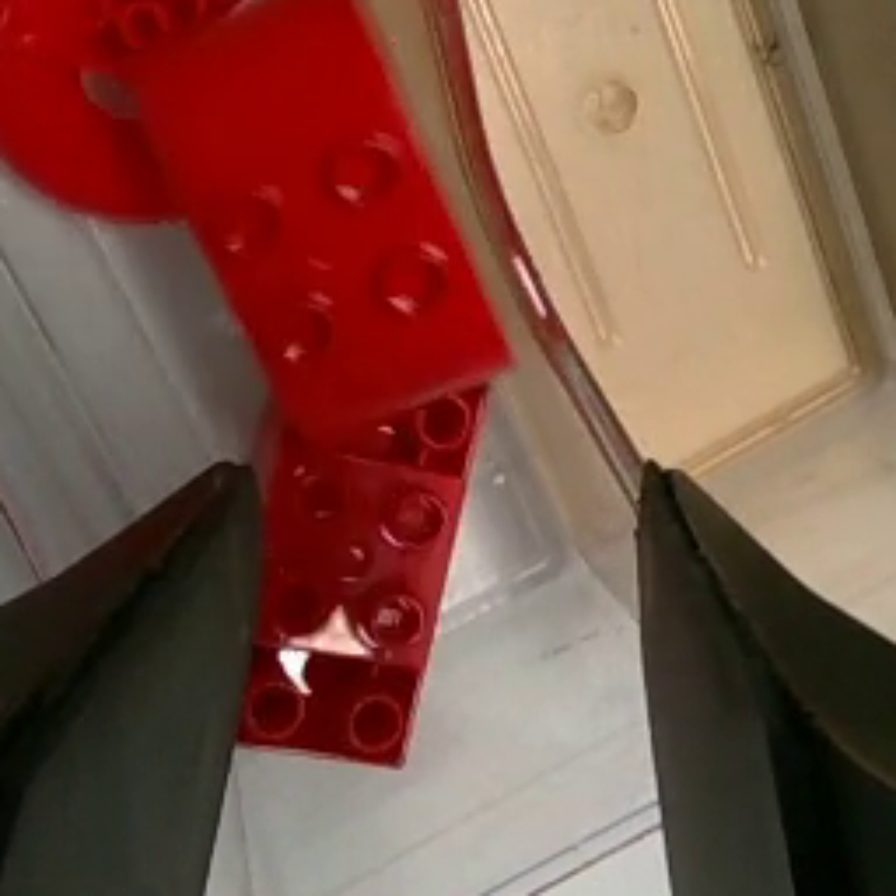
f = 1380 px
the red lego at (288, 159) breadth:
0.031 m
the red lego at (288, 159) depth estimate:
0.176 m
the red lego at (288, 159) maximum length:
0.057 m
